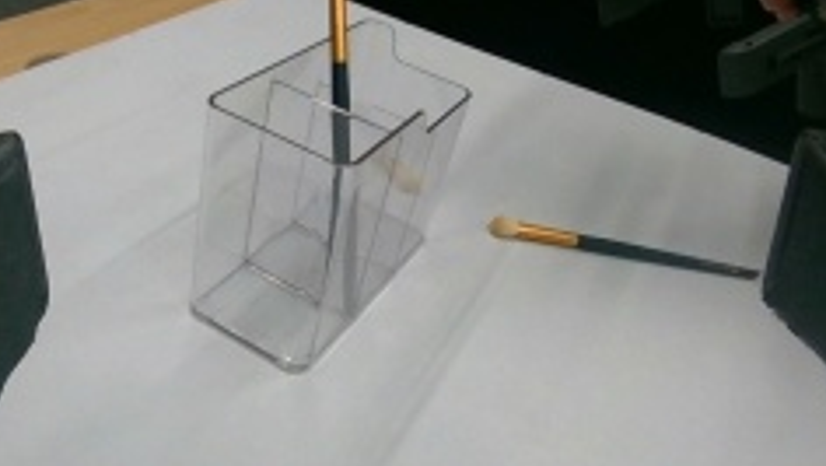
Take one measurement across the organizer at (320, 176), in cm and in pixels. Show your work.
True size ~ 16.1 cm
Opposite edges: (254, 347), (367, 23)
Size in the image = sqrt((367 - 254)**2 + (347 - 23)**2) = 343 px
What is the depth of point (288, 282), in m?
0.291
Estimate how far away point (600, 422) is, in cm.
31.8
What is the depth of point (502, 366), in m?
0.334
